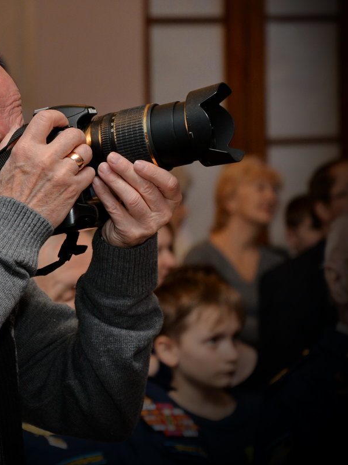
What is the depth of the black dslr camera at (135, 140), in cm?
239.8
